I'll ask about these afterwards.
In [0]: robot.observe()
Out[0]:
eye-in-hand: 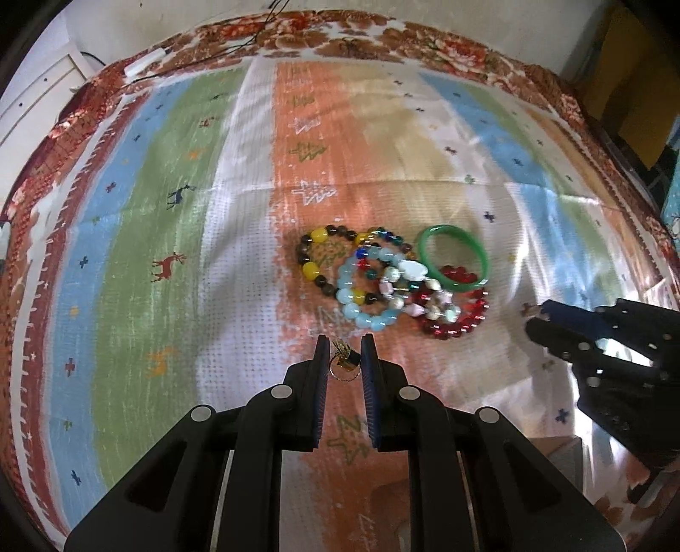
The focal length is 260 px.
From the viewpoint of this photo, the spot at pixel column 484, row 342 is 19.8 centimeters away.
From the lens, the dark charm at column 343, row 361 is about 12.3 centimeters away.
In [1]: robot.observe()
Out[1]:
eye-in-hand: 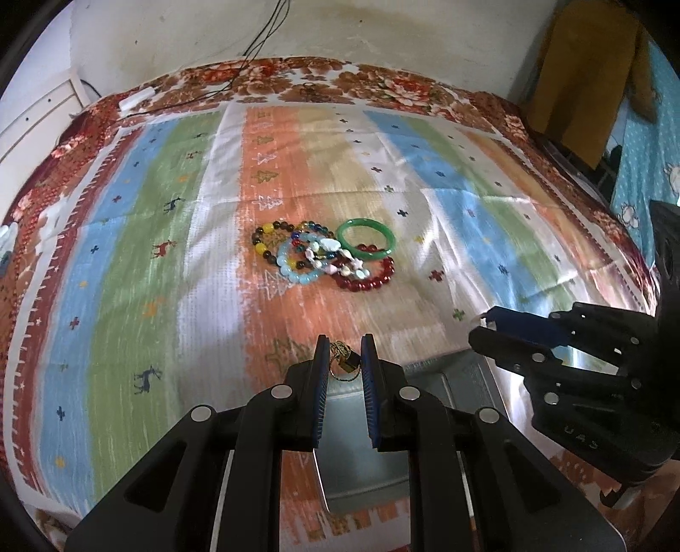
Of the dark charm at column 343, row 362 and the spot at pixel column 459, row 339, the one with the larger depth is the spot at pixel column 459, row 339.
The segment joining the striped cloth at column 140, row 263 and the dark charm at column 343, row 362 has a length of 28.4 centimeters.
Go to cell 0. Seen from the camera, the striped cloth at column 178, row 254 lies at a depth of 19.7 centimeters.
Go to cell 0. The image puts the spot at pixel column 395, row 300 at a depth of 19.1 centimeters.
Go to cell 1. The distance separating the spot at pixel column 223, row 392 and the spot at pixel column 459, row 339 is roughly 24.3 centimeters.
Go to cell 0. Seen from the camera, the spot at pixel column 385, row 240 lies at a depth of 22.9 centimeters.
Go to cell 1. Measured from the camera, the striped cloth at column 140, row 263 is 24.7 centimeters away.
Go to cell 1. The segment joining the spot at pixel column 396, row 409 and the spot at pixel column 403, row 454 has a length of 16.4 centimeters.
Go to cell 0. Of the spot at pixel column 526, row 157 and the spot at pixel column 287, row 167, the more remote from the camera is the spot at pixel column 526, row 157.
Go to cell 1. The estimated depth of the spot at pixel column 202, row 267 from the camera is 26.2 centimeters.
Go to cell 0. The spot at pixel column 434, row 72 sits 47.4 centimeters from the camera.
